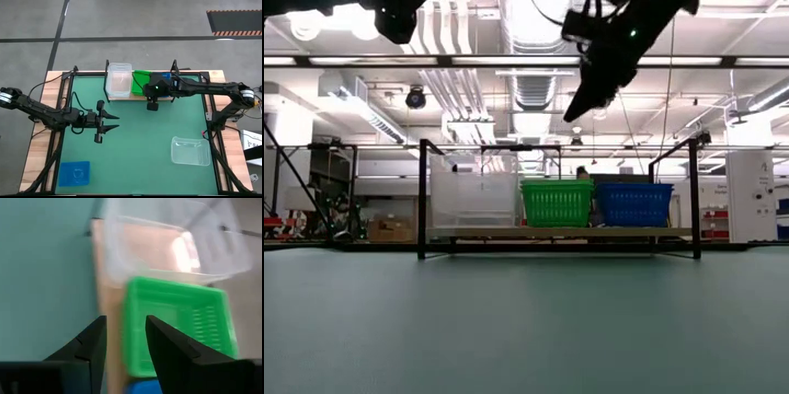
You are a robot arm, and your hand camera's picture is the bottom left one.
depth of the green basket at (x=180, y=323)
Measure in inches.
12.0 in.
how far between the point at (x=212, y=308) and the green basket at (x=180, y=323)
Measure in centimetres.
5.4 cm.
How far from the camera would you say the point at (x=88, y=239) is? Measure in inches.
13.1 in.
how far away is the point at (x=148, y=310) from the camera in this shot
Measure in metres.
0.287 m.
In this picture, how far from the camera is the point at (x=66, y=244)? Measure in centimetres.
31.0 cm.
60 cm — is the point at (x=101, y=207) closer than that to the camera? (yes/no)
Yes.
